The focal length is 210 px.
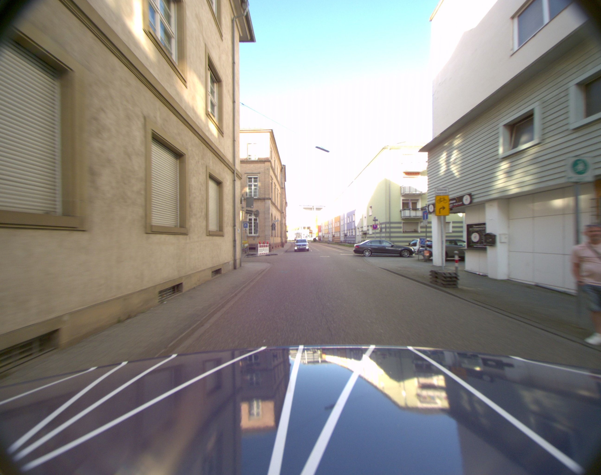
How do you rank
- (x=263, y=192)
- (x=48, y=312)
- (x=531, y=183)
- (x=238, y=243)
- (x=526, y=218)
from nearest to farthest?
(x=48, y=312) < (x=531, y=183) < (x=526, y=218) < (x=238, y=243) < (x=263, y=192)

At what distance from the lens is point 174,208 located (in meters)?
5.76

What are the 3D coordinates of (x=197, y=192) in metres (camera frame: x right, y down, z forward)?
(-3.28, -1.50, 6.63)

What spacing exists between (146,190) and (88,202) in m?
1.27

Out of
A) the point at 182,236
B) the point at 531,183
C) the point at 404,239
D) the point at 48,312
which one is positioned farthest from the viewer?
the point at 404,239

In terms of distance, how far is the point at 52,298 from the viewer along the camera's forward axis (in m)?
2.75

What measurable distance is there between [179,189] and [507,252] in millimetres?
11172

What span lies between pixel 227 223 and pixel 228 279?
2.55m

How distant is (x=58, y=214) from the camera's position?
9.41ft

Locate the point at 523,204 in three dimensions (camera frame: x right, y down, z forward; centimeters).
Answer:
(747, -120, 711)

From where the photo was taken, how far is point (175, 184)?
573 centimetres

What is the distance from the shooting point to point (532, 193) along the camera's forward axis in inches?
246

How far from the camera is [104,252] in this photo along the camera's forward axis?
3.48 m

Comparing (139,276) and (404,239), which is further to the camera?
(404,239)

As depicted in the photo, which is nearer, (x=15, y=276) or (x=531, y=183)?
(x=15, y=276)

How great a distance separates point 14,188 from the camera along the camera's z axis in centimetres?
253

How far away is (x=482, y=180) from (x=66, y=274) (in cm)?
1167

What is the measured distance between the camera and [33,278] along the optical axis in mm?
2562

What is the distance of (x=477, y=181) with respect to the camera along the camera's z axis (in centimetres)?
823

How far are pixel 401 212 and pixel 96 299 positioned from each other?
87.8ft

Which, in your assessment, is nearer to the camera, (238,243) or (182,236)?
(182,236)

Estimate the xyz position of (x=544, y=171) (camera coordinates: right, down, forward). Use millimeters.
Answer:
(6818, -1916, 5935)

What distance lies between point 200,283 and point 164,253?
2.03 meters
